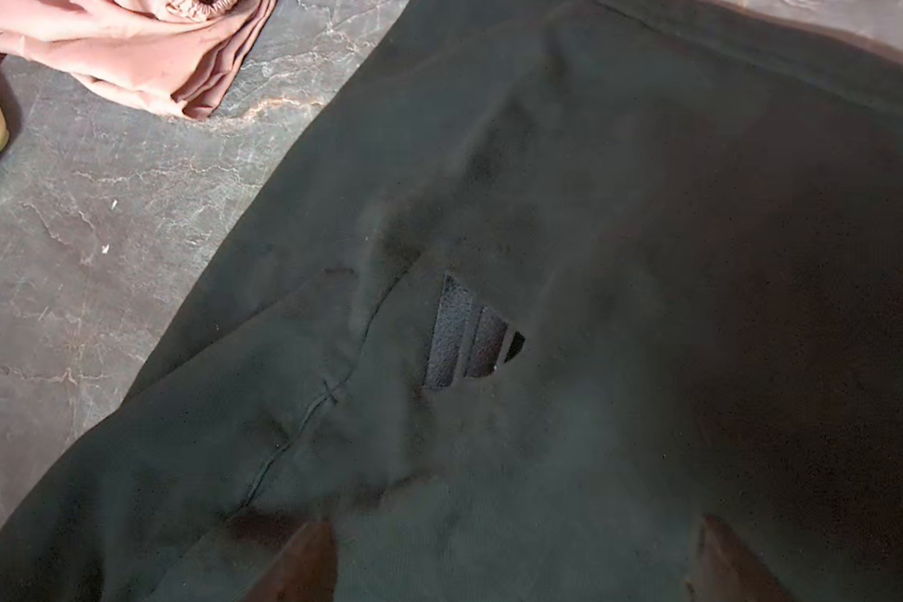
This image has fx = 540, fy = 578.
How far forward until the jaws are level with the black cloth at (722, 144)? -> roughly 14.3 centimeters
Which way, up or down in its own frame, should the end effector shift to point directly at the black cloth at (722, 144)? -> up
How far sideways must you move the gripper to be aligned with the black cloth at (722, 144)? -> right: 8.9 centimeters
